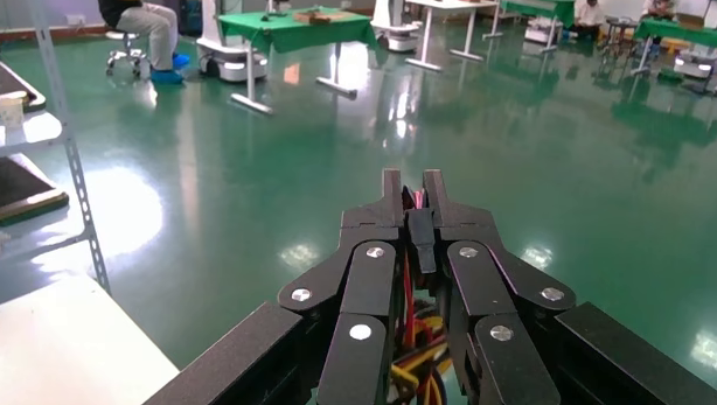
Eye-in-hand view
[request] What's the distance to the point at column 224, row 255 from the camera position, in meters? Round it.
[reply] 2.38 meters.
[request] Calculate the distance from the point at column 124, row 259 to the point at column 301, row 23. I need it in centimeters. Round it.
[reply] 228 centimeters.
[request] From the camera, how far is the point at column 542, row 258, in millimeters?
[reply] 2602 millimeters.
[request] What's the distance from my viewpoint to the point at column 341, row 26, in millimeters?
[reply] 4050 millimeters.
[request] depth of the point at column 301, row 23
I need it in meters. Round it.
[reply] 3.80 meters.
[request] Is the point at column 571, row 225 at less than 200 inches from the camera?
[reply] Yes.
